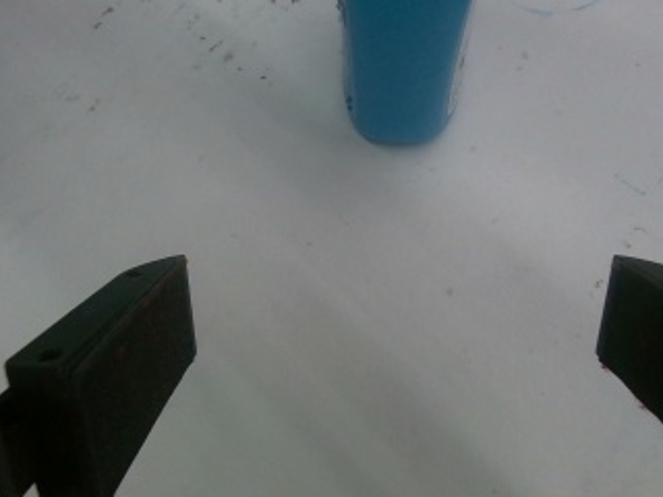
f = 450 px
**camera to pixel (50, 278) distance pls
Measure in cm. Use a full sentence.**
From the lens, pixel (50, 278) is about 28.8 centimetres away.

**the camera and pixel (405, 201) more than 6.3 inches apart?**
yes

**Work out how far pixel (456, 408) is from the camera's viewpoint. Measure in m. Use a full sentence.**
The depth of pixel (456, 408) is 0.235 metres.

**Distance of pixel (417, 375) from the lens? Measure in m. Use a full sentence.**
Pixel (417, 375) appears at a camera distance of 0.242 metres.

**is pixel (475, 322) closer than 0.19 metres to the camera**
no

